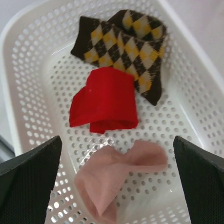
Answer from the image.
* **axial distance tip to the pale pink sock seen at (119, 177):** 0.01 m.
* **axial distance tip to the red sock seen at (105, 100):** 0.09 m.
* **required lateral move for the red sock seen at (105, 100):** Left.
